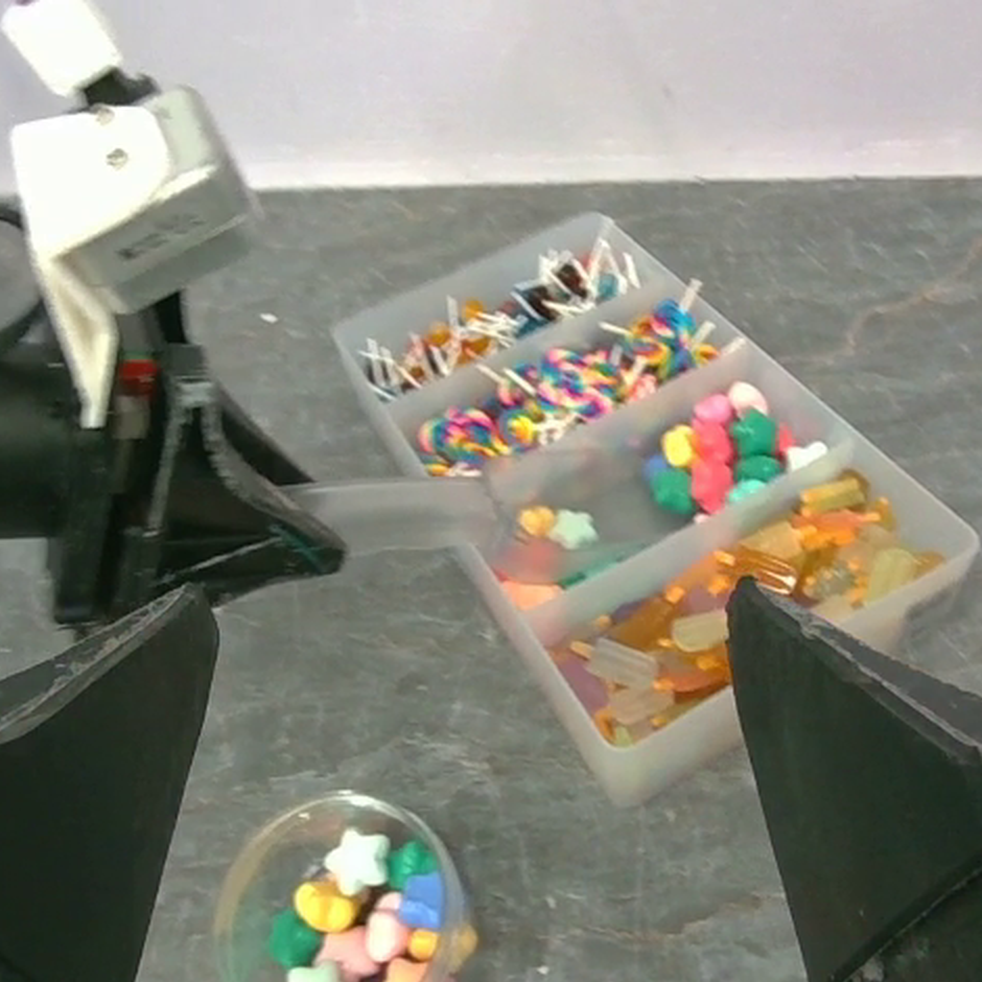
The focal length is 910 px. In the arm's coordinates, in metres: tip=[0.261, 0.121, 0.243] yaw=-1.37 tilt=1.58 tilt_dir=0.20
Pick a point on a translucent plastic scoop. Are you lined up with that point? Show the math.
Translucent plastic scoop: at (400, 512)
Going straight down, the gripper lands at: (572, 955)
Offset right in the picture: about -0.048 m
Offset up in the picture: about 0.130 m
Picture right, in the arm's axes = (cos(yaw), sin(yaw)) = (cos(-1.37), sin(-1.37)) = (0.199, -0.980)
Picture up, in the arm's axes = (-sin(yaw), cos(yaw)) = (0.980, 0.199)
Move = offset right * picture right + offset up * picture up = -0.048 * (0.199, -0.980) + 0.130 * (0.980, 0.199) = (0.118, 0.073) m
Target = tip + move = (0.261, 0.121) + (0.118, 0.073) = (0.379, 0.194) m
Distance to move = sqrt(0.118^2 + 0.073^2) = 0.139 m
Lined up (within 0.02 m)? 0.139 >= 0.02, so no
